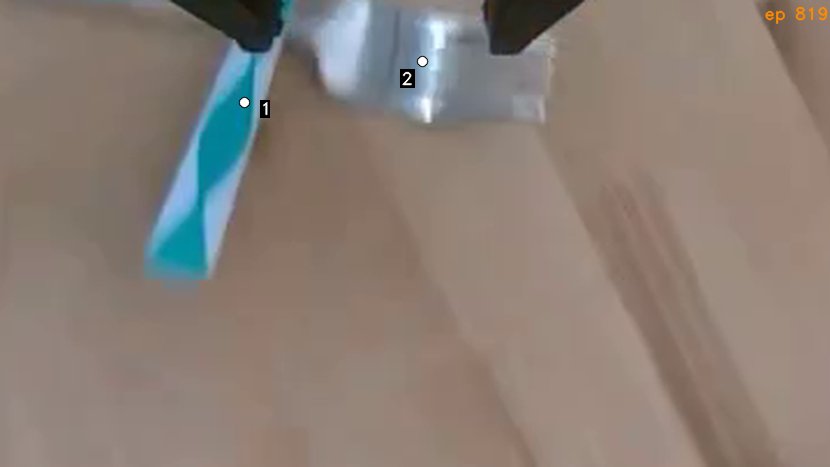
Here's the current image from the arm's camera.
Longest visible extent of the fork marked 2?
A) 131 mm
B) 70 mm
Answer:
B
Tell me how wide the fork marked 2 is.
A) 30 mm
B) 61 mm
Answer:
A
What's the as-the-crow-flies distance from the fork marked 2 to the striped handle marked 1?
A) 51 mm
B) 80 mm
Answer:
A
